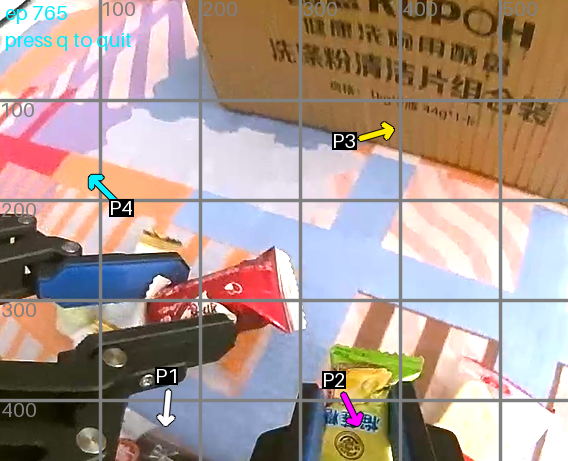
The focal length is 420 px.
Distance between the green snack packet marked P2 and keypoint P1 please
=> 8.8 centimetres
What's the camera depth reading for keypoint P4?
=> 25.5 centimetres
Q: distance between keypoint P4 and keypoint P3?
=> 18.7 centimetres
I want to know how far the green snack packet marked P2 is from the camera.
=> 10.6 centimetres
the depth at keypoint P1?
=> 15.4 centimetres
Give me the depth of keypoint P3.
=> 20.4 centimetres
